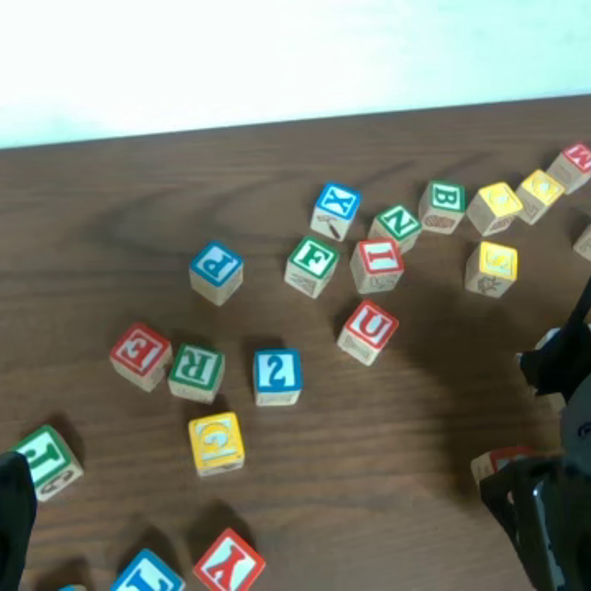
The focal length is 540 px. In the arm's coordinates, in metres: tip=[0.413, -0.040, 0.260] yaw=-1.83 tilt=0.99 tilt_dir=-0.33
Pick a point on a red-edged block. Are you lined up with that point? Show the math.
Red-edged block: pixel (140, 355)
Where the gripper would land if lowered straight down: (234, 566)
Offset right in the picture ≈ -0.069 m
Offset up in the picture ≈ 0.123 m
Picture right, in the arm's axes = (cos(yaw), sin(yaw)) = (cos(-1.83), sin(-1.83)) = (-0.256, -0.967)
Picture up, in the arm's axes = (-sin(yaw), cos(yaw)) = (0.967, -0.256)
Move = offset right × picture right + offset up × picture up = -0.069 × (-0.256, -0.967) + 0.123 × (0.967, -0.256) = (0.137, 0.035) m
Target = tip + move = (0.413, -0.040) + (0.137, 0.035) = (0.550, -0.005) m
Distance to move = √(0.137² + 0.035²) = 0.141 m
Lined up (within 0.02 m)? 0.141 ≥ 0.02, so no
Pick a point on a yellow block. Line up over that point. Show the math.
Yellow block: pixel (217, 440)
Where the gripper would land if lowered straight down: (234, 566)
Offset right in the picture ≈ -0.014 m
Offset up in the picture ≈ 0.070 m
Picture right, in the arm's axes = (cos(yaw), sin(yaw)) = (cos(-1.83), sin(-1.83)) = (-0.256, -0.967)
Picture up, in the arm's axes = (-sin(yaw), cos(yaw)) = (0.967, -0.256)
Move = offset right × picture right + offset up × picture up = -0.014 × (-0.256, -0.967) + 0.070 × (0.967, -0.256) = (0.071, -0.004) m
Target = tip + move = (0.413, -0.040) + (0.071, -0.004) = (0.484, -0.044) m
Distance to move = √(0.071² + (-0.004)²) = 0.071 m
Lined up before the move (within 0.02 m)? 0.071 ≥ 0.02, so no
